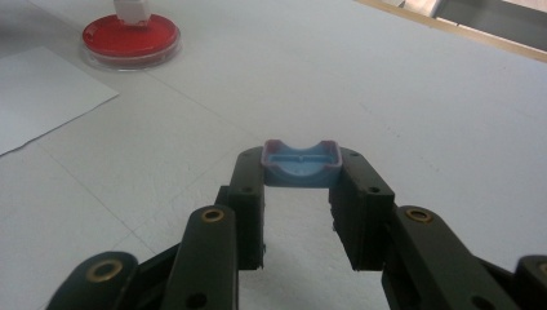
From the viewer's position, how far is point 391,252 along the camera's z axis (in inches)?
2.54

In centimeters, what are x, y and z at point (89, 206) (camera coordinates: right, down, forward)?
(-9.5, 2.7, 14.5)

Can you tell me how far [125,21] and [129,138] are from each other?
5.15 inches

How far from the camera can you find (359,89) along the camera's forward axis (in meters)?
0.239

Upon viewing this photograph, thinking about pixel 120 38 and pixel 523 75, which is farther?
pixel 523 75

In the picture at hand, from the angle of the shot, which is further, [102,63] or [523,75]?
[523,75]

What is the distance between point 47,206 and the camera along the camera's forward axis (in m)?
0.143

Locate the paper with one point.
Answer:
(45, 91)

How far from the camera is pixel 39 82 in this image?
0.207 metres

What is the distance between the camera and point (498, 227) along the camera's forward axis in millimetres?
160

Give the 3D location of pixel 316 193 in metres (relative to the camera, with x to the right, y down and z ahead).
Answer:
(0.025, 0.022, 0.164)

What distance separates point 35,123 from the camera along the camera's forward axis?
179 mm

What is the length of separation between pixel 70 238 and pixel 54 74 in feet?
0.489

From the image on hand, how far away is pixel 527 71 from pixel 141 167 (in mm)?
374

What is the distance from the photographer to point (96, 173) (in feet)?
0.520

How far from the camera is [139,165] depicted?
0.542ft

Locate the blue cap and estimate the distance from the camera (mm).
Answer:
(299, 163), 83 mm

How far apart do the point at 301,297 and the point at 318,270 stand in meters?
0.015

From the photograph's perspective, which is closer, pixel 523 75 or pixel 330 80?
pixel 330 80
